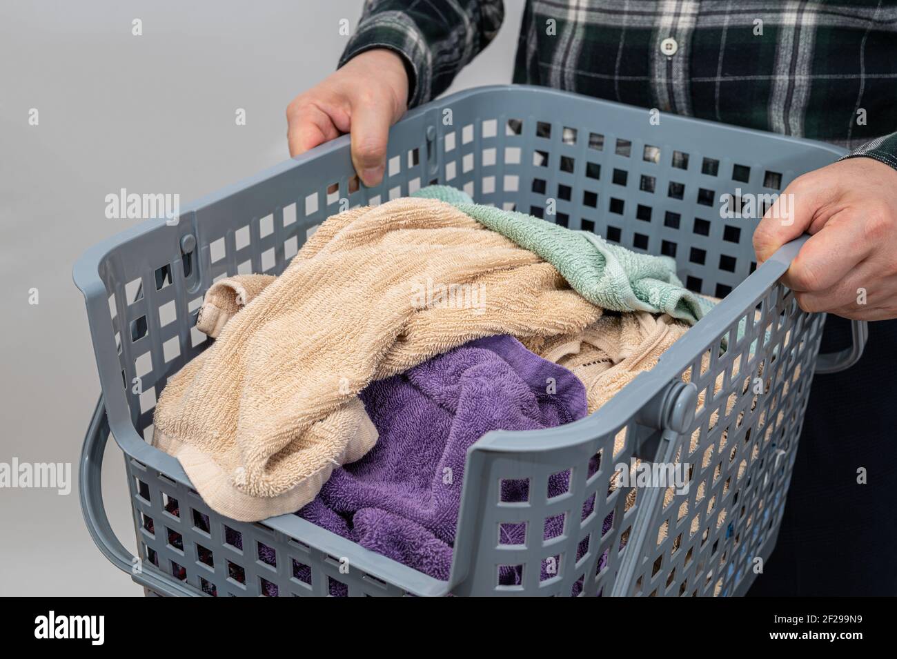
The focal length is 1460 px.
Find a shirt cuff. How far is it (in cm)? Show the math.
Position in the image: (400, 45)
Edges: (362, 18), (430, 81)
Size in the image = √((430 − 362)² + (81 − 18)²) = 93 px
Real size ≈ 8.1 cm
Distance from the camera = focal length × real size / size in the image = 1460 × 8.1 / 93 = 127.2 cm
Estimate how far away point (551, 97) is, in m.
1.34
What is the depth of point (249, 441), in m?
0.95
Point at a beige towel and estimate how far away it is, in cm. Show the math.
Position in the image: (343, 346)
Edges: (171, 454), (508, 242)
Size in the image = √((508 − 171)² + (454 − 242)²) = 398 px
Real size ≈ 28.0 cm
Distance from the camera = focal length × real size / size in the image = 1460 × 28.0 / 398 = 102.7 cm
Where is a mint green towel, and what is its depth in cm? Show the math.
Position in the image: (588, 261)
Edges: (424, 188), (703, 312)
Size in the image = √((703 − 424)² + (312 − 188)²) = 305 px
Real size ≈ 24.1 cm
Distance from the camera = focal length × real size / size in the image = 1460 × 24.1 / 305 = 115.4 cm
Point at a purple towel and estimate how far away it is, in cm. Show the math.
Position in the image: (437, 449)
Edges: (305, 578), (539, 358)
Size in the image = √((539 − 305)² + (578 − 358)²) = 321 px
Real size ≈ 22.2 cm
Distance from the camera = focal length × real size / size in the image = 1460 × 22.2 / 321 = 101.0 cm
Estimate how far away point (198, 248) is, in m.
1.08
